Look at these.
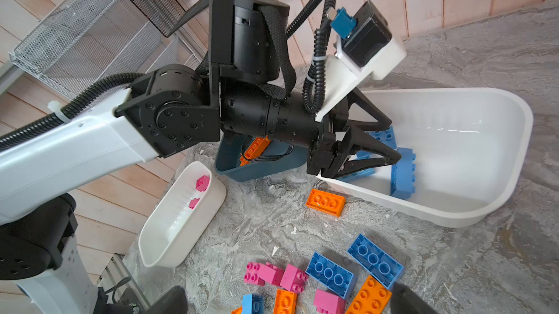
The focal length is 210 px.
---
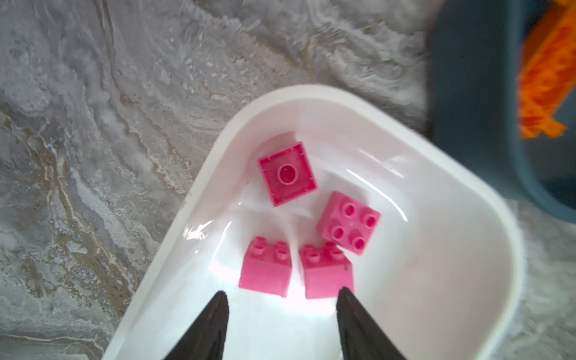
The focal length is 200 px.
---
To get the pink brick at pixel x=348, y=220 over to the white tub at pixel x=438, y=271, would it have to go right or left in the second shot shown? right
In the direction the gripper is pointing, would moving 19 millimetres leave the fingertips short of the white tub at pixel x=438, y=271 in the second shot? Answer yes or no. yes
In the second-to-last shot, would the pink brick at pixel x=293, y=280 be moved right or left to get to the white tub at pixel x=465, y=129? right
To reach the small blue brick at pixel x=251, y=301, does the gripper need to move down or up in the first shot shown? down
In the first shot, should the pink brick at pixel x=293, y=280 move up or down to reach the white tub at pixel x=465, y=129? up
